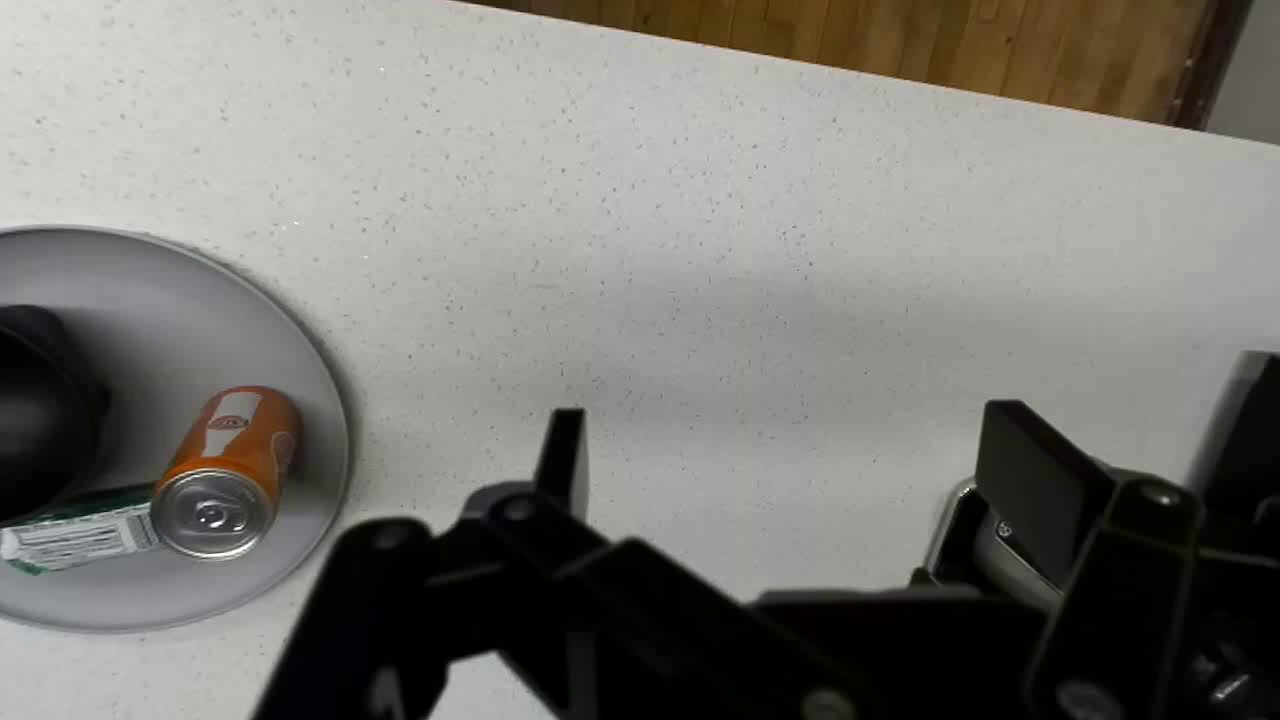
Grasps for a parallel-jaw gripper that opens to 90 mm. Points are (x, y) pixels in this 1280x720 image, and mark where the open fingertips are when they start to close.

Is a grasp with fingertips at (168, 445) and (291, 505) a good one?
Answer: Yes

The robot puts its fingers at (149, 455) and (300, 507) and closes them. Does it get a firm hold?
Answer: Yes

